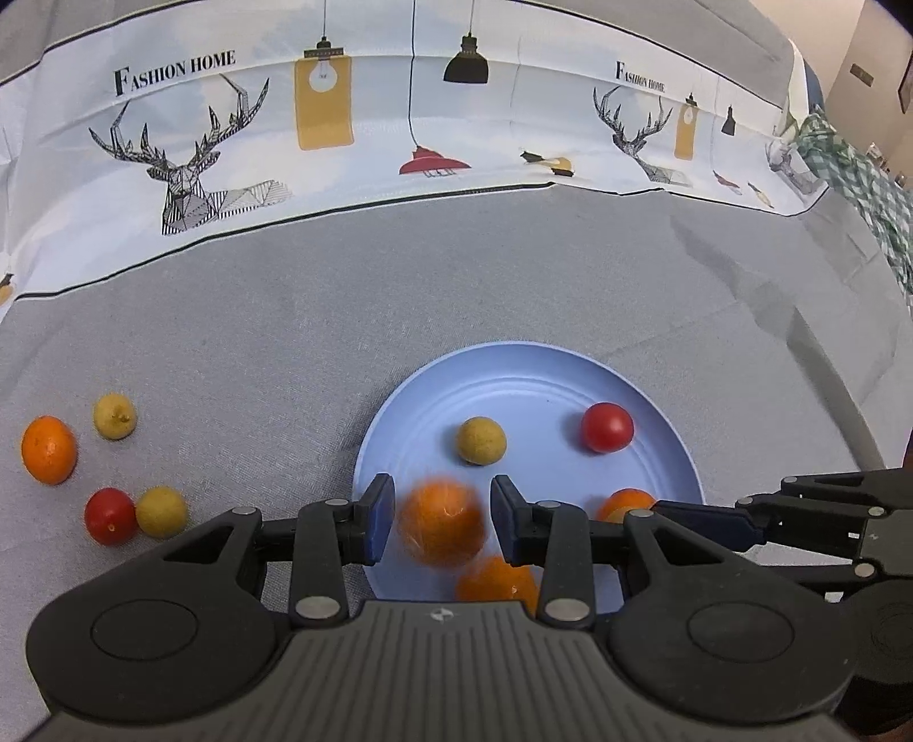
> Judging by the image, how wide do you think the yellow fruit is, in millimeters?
27
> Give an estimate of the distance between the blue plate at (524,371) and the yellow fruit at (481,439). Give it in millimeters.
62
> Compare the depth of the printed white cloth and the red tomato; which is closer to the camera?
red tomato
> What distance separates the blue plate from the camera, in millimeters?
260
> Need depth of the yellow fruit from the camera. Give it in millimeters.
220
